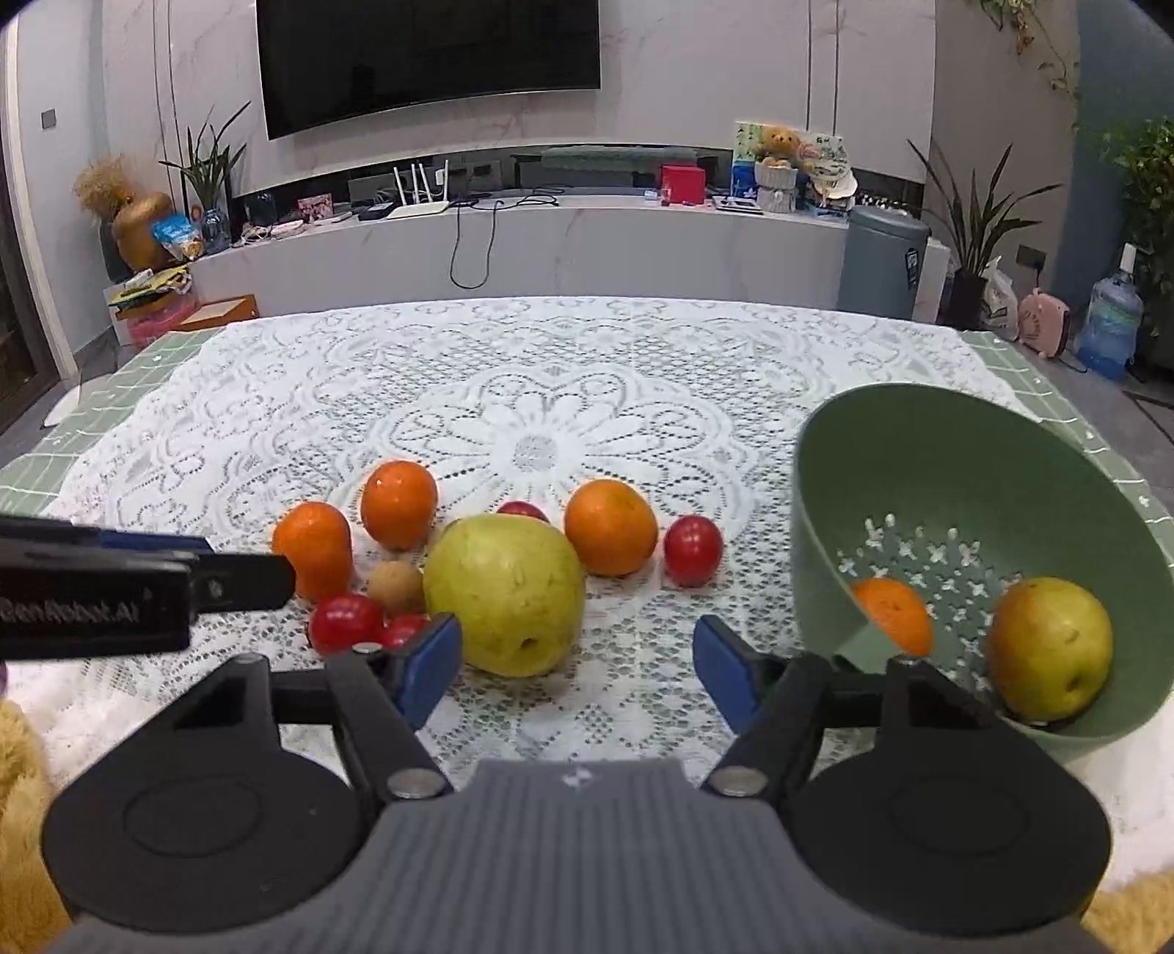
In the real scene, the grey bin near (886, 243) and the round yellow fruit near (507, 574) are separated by 156.5 centimetres, point to point.
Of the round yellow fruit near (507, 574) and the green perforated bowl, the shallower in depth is the round yellow fruit.
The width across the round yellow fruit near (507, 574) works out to 6.0 centimetres.
